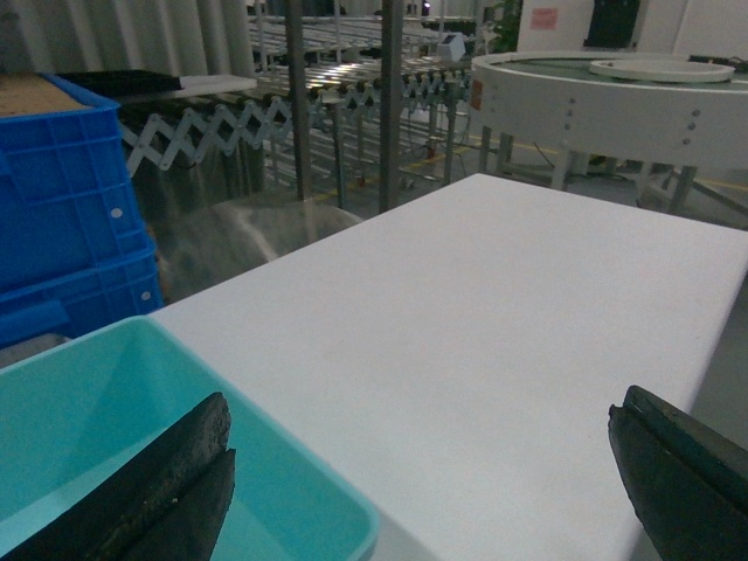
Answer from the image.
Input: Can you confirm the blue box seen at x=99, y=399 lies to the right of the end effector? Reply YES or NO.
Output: NO
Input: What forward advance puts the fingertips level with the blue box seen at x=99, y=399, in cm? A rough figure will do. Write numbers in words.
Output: Eighteen centimetres
